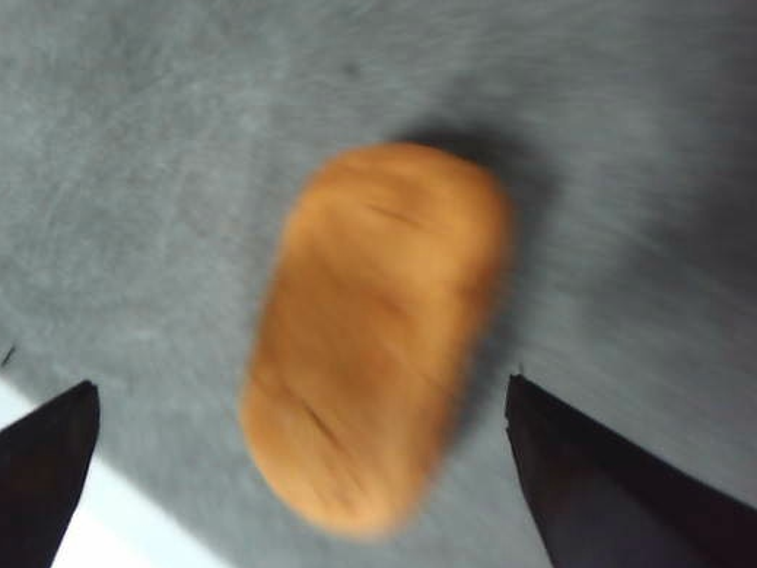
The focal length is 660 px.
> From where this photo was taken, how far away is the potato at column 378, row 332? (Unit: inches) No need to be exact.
approximately 5 in
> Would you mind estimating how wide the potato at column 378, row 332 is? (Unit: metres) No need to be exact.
approximately 0.04 m
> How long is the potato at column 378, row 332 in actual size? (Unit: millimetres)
approximately 81 mm
